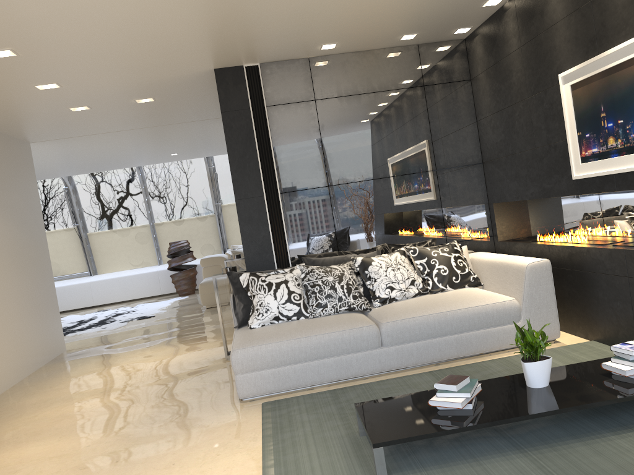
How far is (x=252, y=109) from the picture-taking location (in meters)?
5.48

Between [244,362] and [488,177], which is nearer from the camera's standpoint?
[244,362]

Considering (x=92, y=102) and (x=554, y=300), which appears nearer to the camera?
(x=554, y=300)

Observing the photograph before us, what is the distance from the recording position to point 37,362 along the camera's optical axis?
6.64m

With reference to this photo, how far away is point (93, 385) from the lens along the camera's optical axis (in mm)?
5392

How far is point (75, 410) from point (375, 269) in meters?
2.84

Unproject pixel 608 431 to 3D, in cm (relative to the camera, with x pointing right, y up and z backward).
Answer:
(147, -98, -276)

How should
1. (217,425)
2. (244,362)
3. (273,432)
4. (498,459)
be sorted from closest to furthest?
1. (498,459)
2. (273,432)
3. (217,425)
4. (244,362)

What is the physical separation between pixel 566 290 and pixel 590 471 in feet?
7.85

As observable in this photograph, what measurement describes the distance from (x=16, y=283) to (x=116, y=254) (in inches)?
266

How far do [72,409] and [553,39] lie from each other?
4.92 meters

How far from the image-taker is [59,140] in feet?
25.0

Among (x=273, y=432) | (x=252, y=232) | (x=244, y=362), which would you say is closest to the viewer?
(x=273, y=432)

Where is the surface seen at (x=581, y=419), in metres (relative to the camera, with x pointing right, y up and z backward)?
(1.42, -0.98, -2.95)

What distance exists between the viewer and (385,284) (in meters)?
4.84

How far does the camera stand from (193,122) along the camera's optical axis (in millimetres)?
7810

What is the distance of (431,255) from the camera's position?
5.09 meters

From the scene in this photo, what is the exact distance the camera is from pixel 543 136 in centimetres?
455

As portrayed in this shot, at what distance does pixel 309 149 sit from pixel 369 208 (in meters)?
0.85

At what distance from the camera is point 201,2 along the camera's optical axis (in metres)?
3.82

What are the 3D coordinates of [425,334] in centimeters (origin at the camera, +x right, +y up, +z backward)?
(84, -76, -428)

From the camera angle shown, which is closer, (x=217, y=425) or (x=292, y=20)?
(x=217, y=425)

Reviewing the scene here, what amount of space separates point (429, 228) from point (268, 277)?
188 cm
